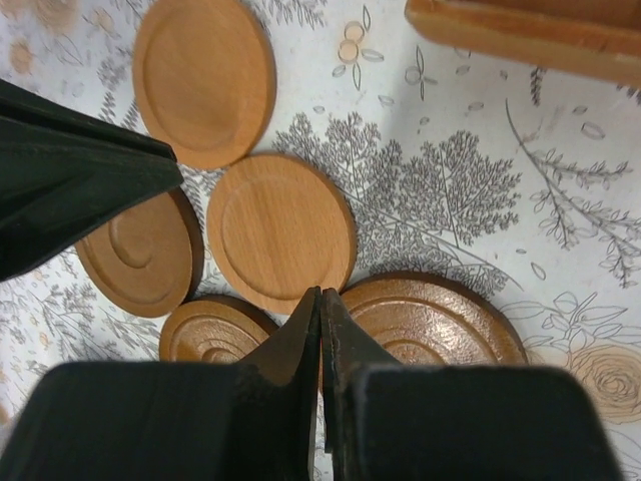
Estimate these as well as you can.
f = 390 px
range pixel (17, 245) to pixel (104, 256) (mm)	129
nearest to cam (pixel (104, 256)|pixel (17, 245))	pixel (17, 245)
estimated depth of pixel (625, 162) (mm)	145
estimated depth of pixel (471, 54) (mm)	155
